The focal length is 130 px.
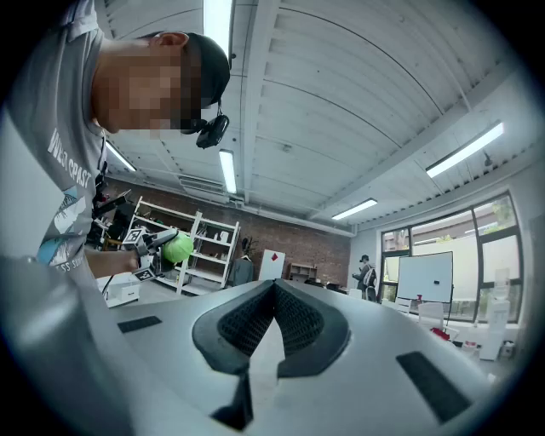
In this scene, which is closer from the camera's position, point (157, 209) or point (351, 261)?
point (157, 209)

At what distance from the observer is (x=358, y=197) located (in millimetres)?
2561

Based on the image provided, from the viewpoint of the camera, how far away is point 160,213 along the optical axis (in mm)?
3229

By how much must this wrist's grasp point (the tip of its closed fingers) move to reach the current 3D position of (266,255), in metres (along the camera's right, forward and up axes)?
(-0.176, 2.922, -0.841)

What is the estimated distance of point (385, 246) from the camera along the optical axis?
3.094 meters

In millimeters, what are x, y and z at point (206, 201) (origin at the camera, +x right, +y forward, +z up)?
(-2023, 3616, 497)

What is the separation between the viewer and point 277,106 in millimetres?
1211

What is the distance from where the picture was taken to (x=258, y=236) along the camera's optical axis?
12.256 ft

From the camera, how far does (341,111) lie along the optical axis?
3.529 feet

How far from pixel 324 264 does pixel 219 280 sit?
10.187ft

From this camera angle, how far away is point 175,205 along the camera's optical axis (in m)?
3.479

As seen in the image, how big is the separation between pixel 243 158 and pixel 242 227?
2.194 m

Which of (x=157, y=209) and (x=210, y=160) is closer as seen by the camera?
(x=210, y=160)

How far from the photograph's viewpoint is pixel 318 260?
3.869 metres

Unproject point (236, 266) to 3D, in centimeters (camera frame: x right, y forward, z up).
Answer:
(-88.3, 288.2, -114.1)

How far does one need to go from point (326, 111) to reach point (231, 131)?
131.1 cm

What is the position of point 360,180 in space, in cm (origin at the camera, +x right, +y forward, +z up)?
(150.4, 194.8, 64.0)

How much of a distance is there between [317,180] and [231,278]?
286.3cm

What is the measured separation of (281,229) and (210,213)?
2.199m

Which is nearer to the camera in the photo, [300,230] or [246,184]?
[246,184]

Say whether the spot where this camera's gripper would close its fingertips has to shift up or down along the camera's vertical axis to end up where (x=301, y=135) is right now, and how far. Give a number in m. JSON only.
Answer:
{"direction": "up", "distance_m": 1.148}

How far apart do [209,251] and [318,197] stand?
125.27 inches

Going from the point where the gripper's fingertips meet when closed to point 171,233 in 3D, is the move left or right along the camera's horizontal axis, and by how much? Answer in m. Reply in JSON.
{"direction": "left", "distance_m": 0.301}

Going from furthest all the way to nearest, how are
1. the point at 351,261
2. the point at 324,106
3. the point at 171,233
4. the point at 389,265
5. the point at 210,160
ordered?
the point at 351,261, the point at 389,265, the point at 210,160, the point at 324,106, the point at 171,233

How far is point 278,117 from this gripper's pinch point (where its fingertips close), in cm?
177.7

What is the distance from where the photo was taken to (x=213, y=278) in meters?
2.647

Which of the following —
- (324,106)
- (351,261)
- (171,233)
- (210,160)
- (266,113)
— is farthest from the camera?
(351,261)
